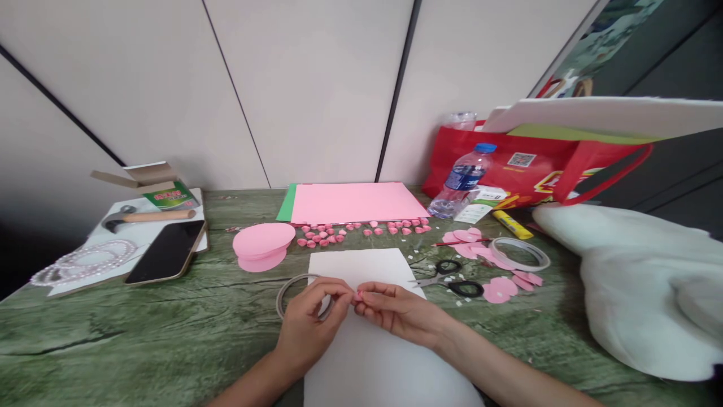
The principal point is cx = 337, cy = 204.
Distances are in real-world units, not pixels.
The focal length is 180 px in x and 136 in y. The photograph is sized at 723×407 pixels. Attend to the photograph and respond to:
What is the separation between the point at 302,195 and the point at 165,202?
12.30 inches

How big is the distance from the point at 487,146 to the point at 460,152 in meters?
0.11

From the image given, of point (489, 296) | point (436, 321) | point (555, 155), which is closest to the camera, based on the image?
point (436, 321)

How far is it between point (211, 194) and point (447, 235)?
64.5 cm

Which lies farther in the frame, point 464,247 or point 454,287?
point 464,247

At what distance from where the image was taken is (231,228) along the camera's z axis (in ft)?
1.34

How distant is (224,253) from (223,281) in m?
0.07

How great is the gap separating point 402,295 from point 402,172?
47.2 cm

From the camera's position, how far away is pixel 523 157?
36.6 centimetres

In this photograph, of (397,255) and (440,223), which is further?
(440,223)

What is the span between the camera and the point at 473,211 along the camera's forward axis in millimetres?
413

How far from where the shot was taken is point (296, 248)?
36.6 centimetres

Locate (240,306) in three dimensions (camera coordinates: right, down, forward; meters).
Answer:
(-0.146, 0.203, 0.269)

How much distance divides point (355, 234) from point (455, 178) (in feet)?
0.84

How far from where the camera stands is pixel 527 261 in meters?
0.35

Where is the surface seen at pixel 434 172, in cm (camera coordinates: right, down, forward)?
(27.7, -12.4, 51.7)

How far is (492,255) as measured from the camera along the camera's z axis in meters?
0.35

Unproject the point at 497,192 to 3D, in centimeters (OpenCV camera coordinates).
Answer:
(32.8, -3.5, 36.9)

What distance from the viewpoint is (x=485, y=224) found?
44.5 centimetres

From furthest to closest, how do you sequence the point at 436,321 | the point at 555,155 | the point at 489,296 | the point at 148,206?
the point at 148,206 → the point at 555,155 → the point at 489,296 → the point at 436,321

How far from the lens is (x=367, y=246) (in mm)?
373

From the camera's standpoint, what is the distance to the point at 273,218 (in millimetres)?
444

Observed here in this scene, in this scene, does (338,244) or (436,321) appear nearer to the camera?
(436,321)
